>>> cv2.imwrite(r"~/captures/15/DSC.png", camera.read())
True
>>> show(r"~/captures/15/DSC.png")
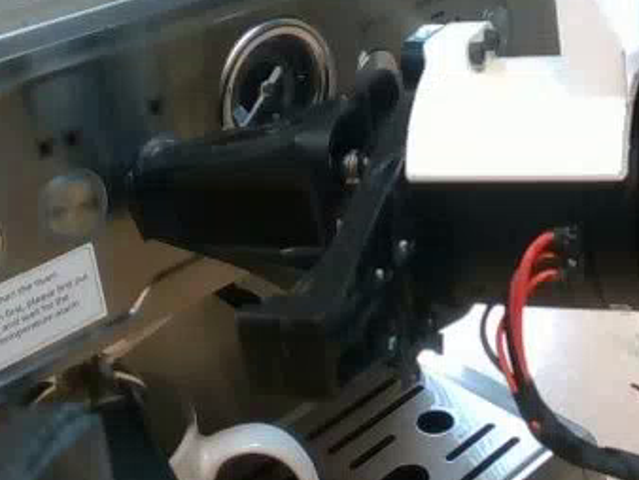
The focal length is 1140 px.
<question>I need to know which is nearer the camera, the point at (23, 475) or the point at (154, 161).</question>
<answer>The point at (23, 475)</answer>
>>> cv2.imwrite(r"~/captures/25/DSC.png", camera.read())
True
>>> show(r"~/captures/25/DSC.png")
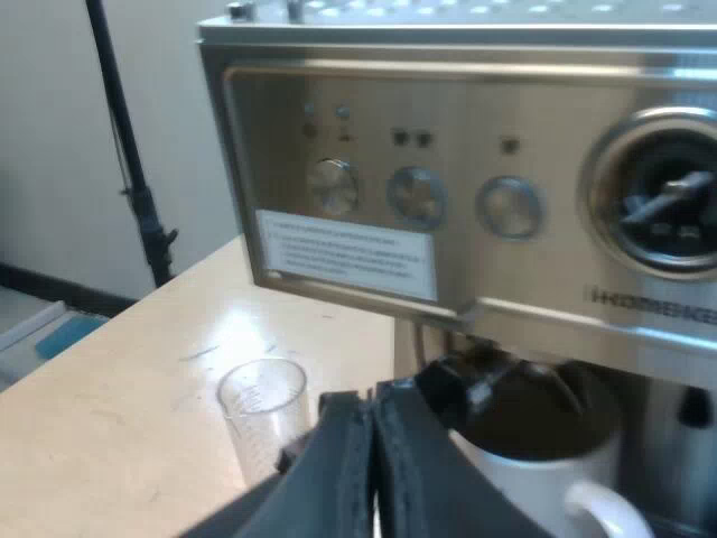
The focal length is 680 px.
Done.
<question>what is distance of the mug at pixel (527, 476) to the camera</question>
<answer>0.287 m</answer>
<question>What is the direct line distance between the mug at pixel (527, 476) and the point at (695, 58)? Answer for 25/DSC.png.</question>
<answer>0.183 m</answer>
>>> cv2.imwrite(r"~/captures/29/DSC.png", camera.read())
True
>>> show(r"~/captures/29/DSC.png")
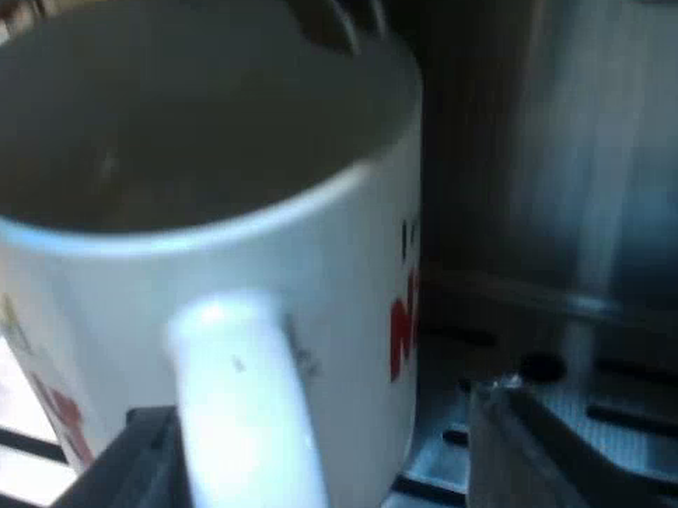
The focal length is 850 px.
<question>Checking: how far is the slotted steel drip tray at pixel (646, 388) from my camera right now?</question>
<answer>0.212 m</answer>
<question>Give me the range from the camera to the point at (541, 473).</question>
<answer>0.095 m</answer>
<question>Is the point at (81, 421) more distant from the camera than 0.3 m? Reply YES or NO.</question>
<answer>NO</answer>
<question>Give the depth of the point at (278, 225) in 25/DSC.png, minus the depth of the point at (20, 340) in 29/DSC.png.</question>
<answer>0.112 m</answer>
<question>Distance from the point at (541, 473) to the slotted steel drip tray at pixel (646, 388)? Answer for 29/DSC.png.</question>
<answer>0.129 m</answer>
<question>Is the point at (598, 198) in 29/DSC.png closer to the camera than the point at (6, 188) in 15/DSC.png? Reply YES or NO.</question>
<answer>YES</answer>
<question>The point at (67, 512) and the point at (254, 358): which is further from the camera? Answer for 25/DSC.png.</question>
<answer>The point at (254, 358)</answer>
